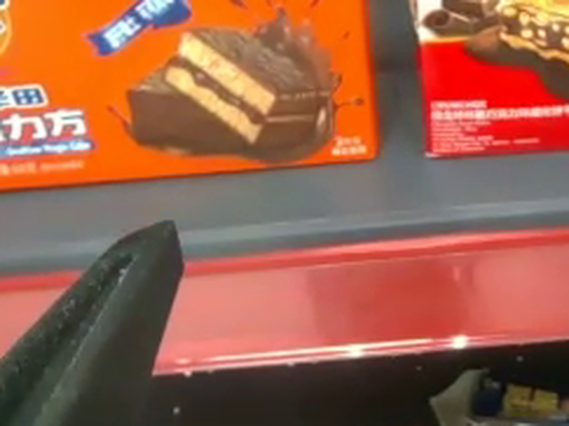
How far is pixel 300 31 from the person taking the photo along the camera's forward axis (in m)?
0.289

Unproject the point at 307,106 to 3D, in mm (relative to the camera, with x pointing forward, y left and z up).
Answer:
(306, -10, 41)

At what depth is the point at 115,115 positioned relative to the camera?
1.038 feet

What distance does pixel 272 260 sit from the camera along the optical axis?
0.279m

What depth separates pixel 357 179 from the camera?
30.9 cm

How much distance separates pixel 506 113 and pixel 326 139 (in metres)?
0.072

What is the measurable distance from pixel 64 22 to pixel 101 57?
0.017 m

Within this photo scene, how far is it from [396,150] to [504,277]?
79mm

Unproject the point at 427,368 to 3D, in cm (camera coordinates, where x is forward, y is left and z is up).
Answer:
(63.0, -12.0, -13.1)

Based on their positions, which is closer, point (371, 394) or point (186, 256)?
point (186, 256)

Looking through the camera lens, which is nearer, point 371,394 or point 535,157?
point 535,157

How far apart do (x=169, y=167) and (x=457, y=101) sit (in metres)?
0.119

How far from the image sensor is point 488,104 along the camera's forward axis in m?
0.297

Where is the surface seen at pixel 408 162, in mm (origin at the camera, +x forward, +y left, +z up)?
(313, -51, 20)

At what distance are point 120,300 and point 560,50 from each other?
0.730ft

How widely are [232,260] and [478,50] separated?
4.69 inches

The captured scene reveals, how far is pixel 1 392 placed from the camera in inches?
3.72

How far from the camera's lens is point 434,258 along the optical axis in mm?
271

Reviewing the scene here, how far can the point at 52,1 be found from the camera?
29.4 cm

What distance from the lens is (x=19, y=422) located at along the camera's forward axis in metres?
0.094
